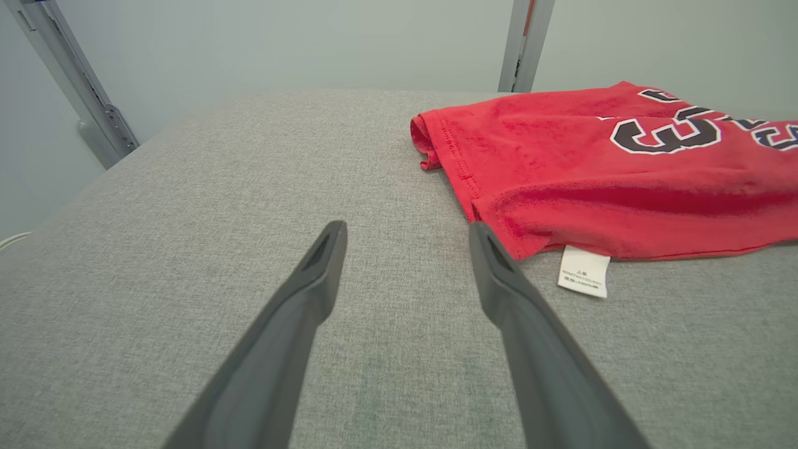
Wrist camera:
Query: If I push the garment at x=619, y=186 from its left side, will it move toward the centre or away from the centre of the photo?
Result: away from the centre
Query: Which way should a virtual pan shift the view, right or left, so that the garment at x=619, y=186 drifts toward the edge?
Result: left
